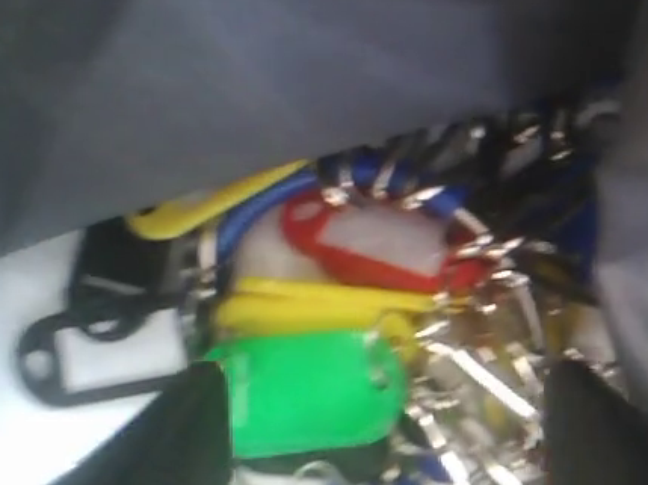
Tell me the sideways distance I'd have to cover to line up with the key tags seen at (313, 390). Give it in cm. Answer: 1.5 cm left, approximately.
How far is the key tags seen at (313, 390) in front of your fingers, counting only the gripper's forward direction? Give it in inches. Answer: The key tags seen at (313, 390): 1.3 in.
